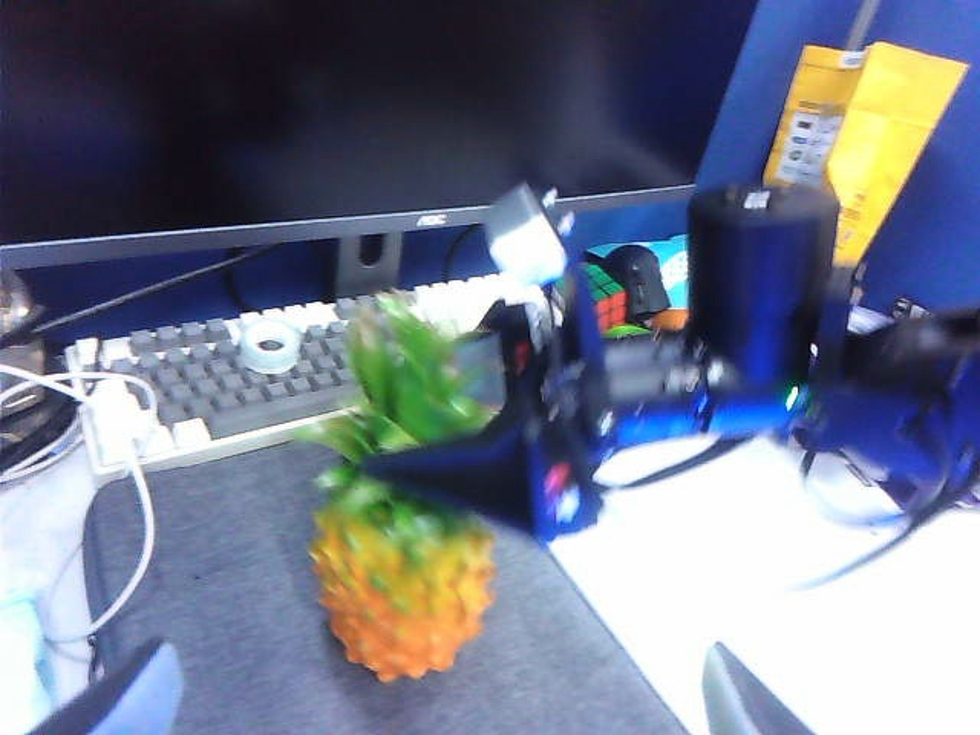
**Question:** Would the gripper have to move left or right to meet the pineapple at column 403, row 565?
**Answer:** left

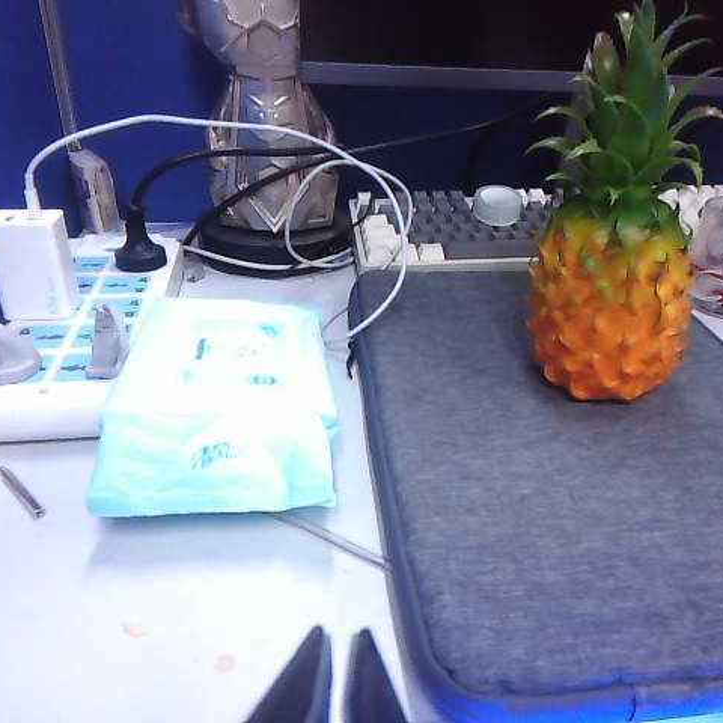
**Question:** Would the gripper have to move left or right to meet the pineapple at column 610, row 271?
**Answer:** right

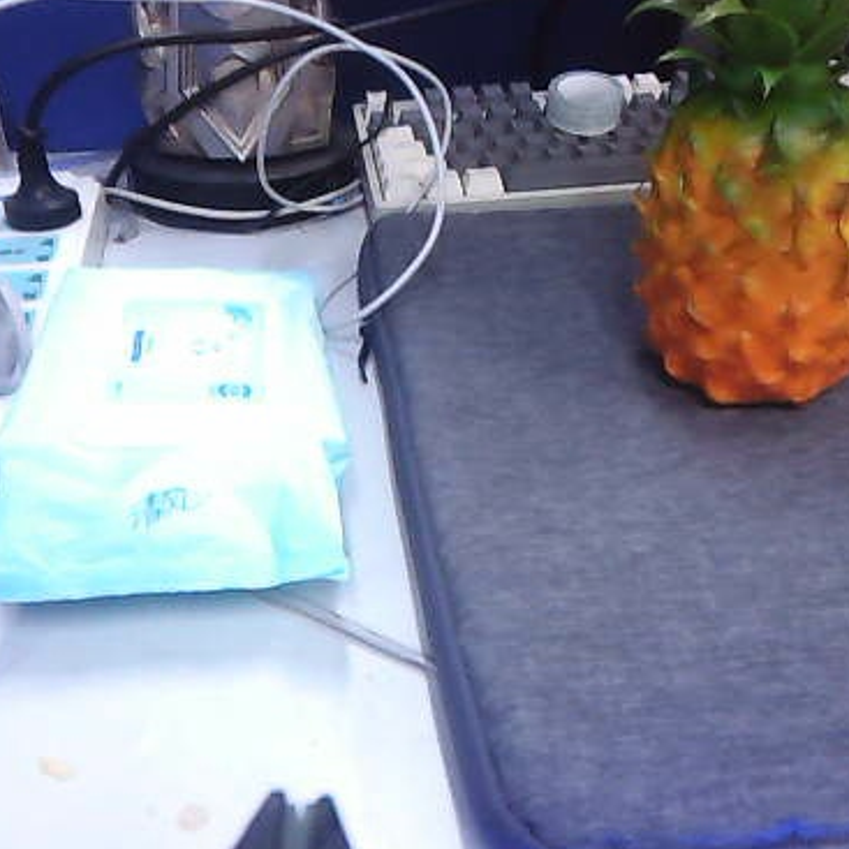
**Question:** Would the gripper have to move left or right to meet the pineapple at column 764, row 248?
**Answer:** right

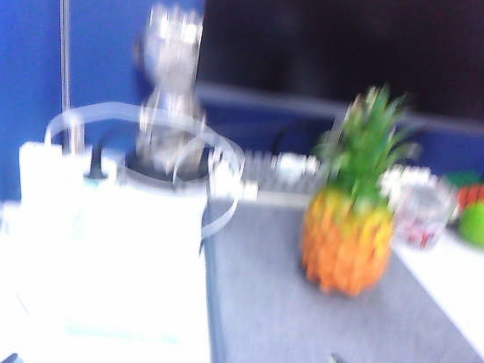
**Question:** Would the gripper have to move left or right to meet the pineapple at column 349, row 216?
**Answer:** right

